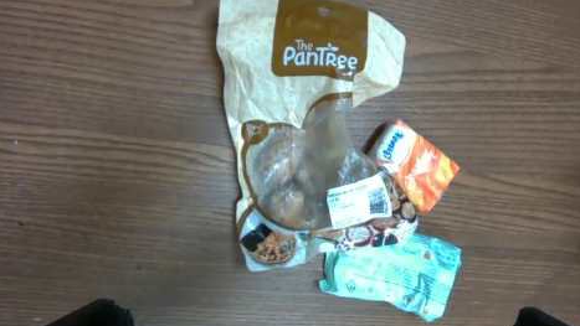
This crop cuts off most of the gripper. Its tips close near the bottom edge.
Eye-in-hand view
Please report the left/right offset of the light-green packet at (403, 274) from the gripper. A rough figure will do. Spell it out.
right seven centimetres
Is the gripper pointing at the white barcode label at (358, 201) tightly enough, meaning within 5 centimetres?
no
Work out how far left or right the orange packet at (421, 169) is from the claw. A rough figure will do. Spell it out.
right nine centimetres
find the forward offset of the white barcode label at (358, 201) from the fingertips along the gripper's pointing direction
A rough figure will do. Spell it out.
twenty centimetres
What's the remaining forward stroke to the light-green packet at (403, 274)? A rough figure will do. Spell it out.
twenty centimetres
